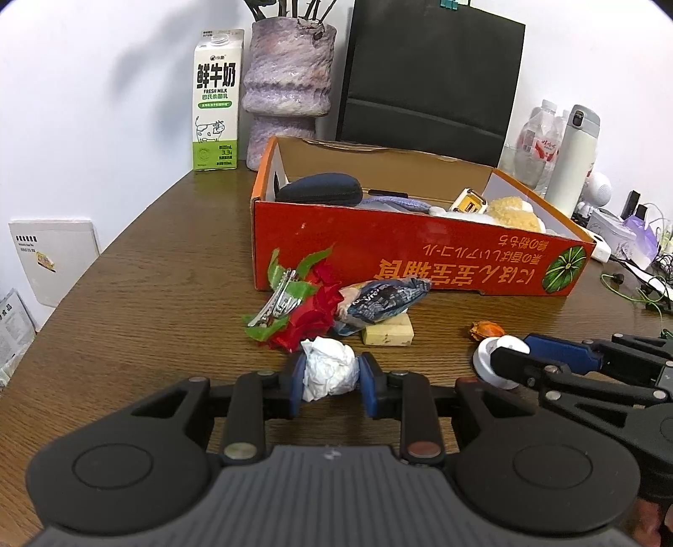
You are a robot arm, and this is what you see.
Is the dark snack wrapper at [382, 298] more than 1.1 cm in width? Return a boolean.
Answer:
True
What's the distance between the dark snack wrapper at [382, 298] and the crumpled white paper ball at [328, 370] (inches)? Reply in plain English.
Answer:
Straight-line distance, the dark snack wrapper at [382, 298] to the crumpled white paper ball at [328, 370]: 2.5 in.
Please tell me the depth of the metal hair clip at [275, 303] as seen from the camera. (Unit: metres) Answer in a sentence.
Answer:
In this image, the depth of the metal hair clip at [275, 303] is roughly 0.177 m.
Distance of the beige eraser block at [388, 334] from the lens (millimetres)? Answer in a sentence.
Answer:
The beige eraser block at [388, 334] is at a depth of 193 mm.
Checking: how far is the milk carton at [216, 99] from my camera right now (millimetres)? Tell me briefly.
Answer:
The milk carton at [216, 99] sits 388 mm from the camera.
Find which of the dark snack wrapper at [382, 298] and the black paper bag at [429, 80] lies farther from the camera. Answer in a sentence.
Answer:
Seen from the camera, of the dark snack wrapper at [382, 298] and the black paper bag at [429, 80] the further one is the black paper bag.
